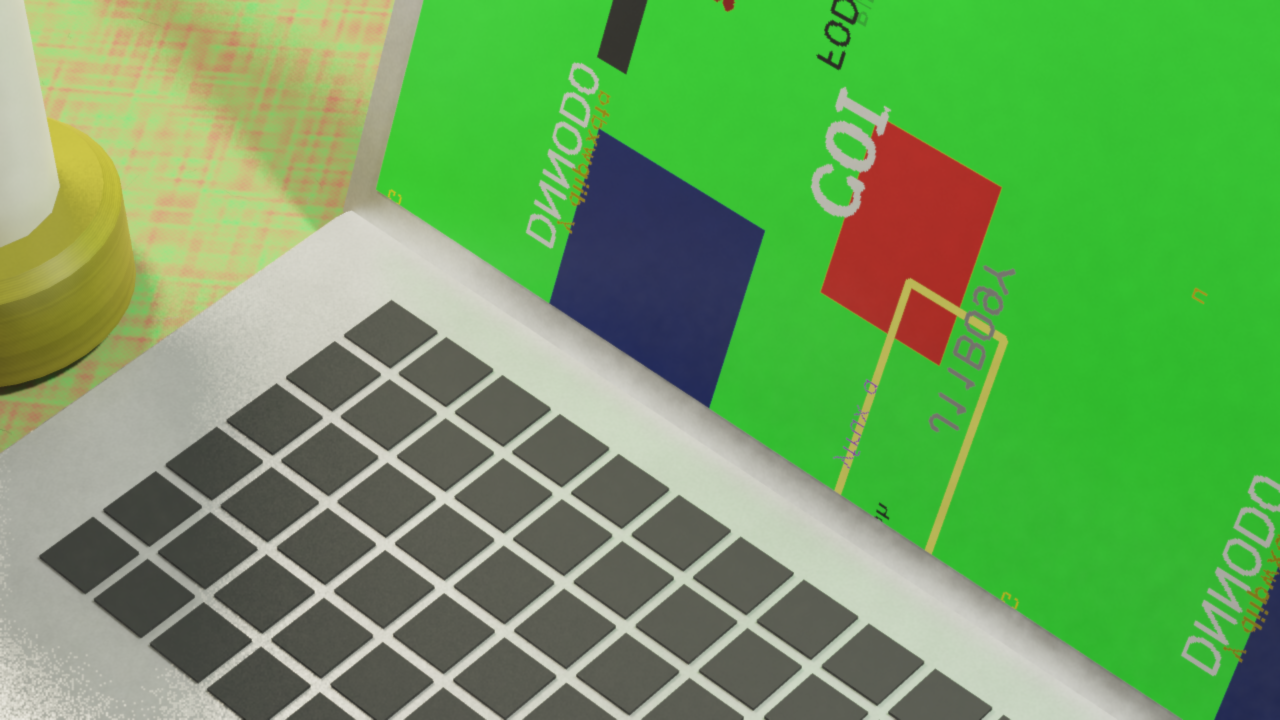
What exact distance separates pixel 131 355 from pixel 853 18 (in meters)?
0.21

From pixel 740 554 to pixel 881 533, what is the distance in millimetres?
32

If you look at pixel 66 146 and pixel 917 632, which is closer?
pixel 917 632

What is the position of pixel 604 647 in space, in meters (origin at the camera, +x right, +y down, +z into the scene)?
(-0.008, 0.063, 0.729)

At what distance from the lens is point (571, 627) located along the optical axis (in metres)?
0.73

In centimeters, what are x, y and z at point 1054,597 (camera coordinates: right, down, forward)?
(9.0, 5.1, 71.6)

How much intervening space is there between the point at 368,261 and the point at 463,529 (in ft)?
0.31

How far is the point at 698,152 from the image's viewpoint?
753mm

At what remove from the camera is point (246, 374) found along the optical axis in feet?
2.59

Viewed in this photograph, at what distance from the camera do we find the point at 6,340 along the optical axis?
2.589ft

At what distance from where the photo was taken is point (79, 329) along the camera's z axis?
2.625 feet

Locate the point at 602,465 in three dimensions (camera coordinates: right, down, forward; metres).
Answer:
(-0.009, 0.024, 0.767)

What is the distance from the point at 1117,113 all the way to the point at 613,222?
0.14 meters

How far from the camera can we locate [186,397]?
78.5 centimetres

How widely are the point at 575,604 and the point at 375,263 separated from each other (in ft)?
0.40

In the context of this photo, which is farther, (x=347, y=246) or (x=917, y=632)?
(x=347, y=246)

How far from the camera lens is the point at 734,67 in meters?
0.74

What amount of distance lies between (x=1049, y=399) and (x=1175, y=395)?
3.1 cm

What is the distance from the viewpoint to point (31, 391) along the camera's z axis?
80.4cm

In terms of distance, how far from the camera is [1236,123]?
66.3cm
